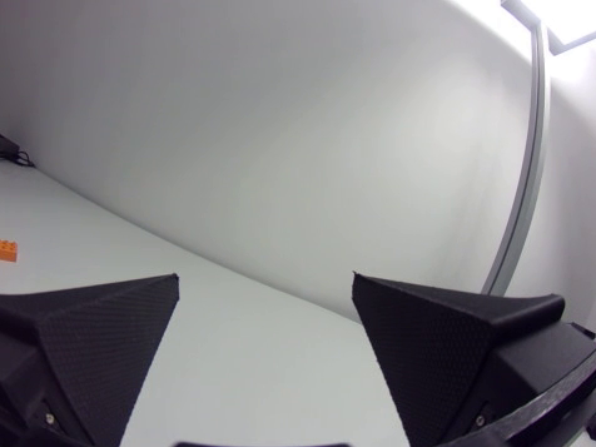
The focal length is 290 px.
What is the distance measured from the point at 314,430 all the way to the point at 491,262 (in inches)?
33.53

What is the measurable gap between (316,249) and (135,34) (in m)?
0.928

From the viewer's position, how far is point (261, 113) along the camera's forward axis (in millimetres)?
749

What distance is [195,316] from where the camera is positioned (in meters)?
0.465

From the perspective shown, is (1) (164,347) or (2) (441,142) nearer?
(1) (164,347)

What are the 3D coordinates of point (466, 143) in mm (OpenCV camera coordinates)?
(549, -246, 778)

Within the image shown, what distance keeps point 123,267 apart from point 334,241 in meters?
0.552

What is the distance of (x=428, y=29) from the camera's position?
2.364ft

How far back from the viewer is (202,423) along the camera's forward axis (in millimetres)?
241

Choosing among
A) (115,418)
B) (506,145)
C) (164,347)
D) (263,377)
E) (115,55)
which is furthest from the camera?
(506,145)

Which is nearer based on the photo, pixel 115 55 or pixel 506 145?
pixel 115 55

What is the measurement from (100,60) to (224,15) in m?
0.468

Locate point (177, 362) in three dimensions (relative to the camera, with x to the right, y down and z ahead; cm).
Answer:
(-15.6, 18.9, 32.4)

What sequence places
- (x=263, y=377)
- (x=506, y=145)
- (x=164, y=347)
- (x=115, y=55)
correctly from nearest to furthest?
(x=164, y=347) < (x=263, y=377) < (x=115, y=55) < (x=506, y=145)

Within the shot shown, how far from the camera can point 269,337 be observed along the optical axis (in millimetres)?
509

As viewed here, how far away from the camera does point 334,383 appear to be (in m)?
0.430

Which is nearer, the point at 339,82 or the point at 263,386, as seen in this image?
the point at 263,386

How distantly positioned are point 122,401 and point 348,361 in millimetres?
544

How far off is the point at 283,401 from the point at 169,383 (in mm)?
155

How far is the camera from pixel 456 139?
0.776 metres

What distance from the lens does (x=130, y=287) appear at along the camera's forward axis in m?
0.073

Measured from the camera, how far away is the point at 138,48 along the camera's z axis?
696 millimetres

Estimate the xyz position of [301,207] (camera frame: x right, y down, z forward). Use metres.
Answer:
(0.009, -0.045, 0.789)
